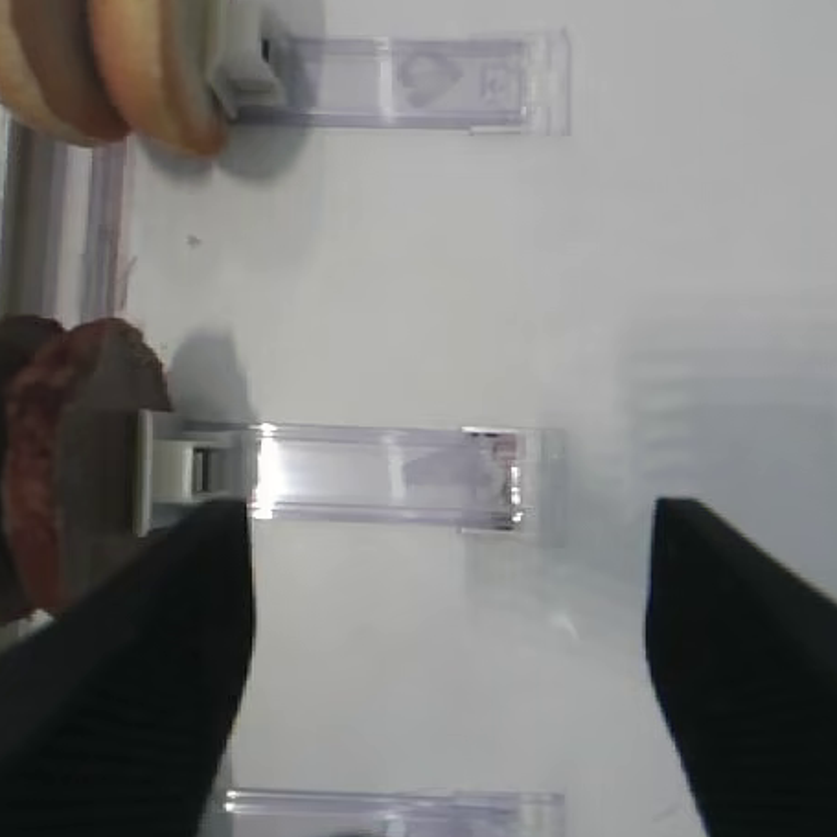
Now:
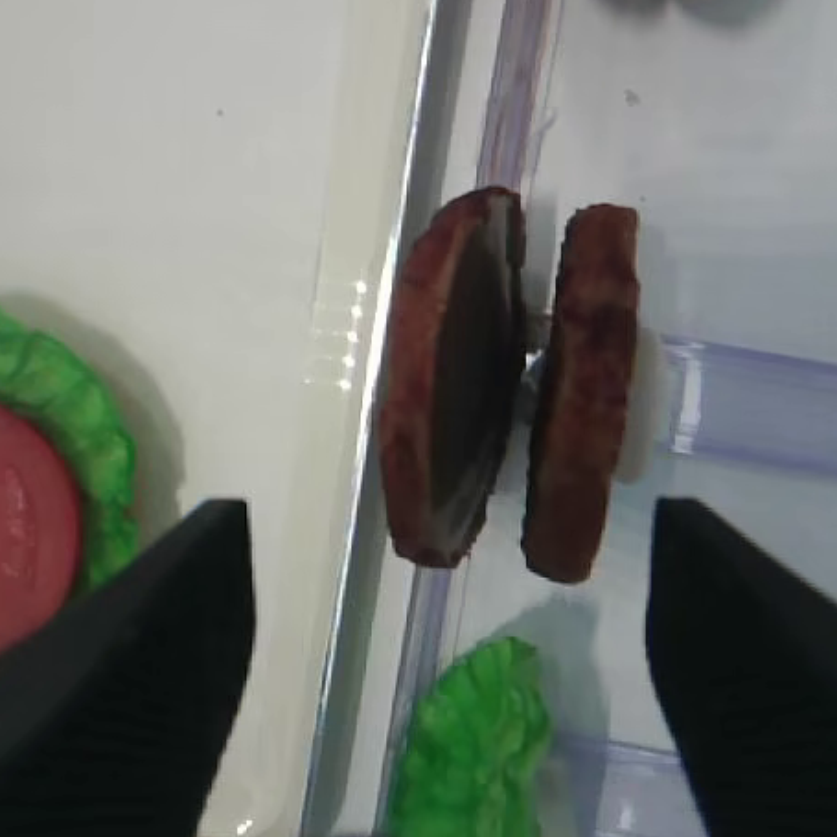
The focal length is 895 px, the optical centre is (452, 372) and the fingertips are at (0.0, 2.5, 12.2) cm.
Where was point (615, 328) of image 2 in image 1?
[33, 400]
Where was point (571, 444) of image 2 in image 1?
[13, 494]
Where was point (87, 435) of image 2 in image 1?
out of view
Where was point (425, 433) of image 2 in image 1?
out of view
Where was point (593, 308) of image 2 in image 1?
[22, 388]
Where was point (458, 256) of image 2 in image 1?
out of view
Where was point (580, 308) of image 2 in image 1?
[17, 389]
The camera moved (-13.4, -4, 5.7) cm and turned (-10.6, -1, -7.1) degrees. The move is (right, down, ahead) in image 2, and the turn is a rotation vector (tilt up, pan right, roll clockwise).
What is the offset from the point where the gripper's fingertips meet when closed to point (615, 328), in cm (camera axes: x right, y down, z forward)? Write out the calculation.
Match in image 1: (33, 400)
Lens distortion: small
Without the rotation = (33, 400) rotated by (10.6, 1, 7.1) degrees = (55, 182)
Parallax in x = 55 - 615 = -560 px
Pixels from centre = 55 - 452 = -397 px
Depth = (focal length · move right - pixels from centre · move ahead) / parallax = (895 · (-13.4) - (-397) · 5.7) / (-560) = (-11993 - (-2262.9)) / (-560) = -9730.1 / (-560) = 17.4 cm
Right of the camera = (x - centre x) · depth / focal length = (615 - 452) · 17.4 / 895 = 3.2 cm
Down from the camera = (y - centre y) · depth / focal length = (328 - 372) · 17.4 / 895 = -0.9 cm
From the fingertips = (right, down, depth) - fingertips = (3.2, -0.9, 17.4) - (0.0, 2.5, 12.2) = (3.2, -3.4, 5.2) cm
Would the fingertips close on that exact spot? no
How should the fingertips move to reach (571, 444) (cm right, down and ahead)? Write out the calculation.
Match in image 1: (13, 494)
Lens distortion: small
Without the rotation = (13, 494) rotated by (10.6, 1, 7.1) degrees = (32, 274)
Parallax in x = 32 - 571 = -539 px
Pixels from centre = 32 - 452 = -420 px
Depth = (focal length · move right - pixels from centre · move ahead) / parallax = (895 · (-13.4) - (-420) · 5.7) / (-539) = (-11993 - (-2394)) / (-539) = -9599 / (-539) = 17.8 cm
Right of the camera = (x - centre x) · depth / focal length = (571 - 452) · 17.8 / 895 = 2.4 cm
Down from the camera = (y - centre y) · depth / focal length = (444 - 372) · 17.8 / 895 = 1.4 cm
From the fingertips = (right, down, depth) - fingertips = (2.4, 1.4, 17.8) - (0.0, 2.5, 12.2) = (2.4, -1.1, 5.6) cm
Would the fingertips close on that exact spot? no
